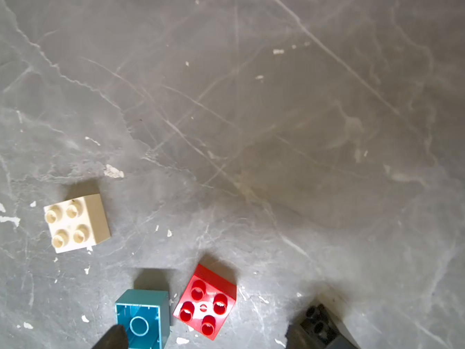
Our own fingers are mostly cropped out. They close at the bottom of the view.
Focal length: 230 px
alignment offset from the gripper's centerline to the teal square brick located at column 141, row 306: Left by 0.044 metres, down by 0.049 metres
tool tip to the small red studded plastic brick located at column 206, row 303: 0.061 metres
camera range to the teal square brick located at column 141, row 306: 0.169 metres
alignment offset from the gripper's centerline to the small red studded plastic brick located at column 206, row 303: Right by 0.003 metres, down by 0.036 metres
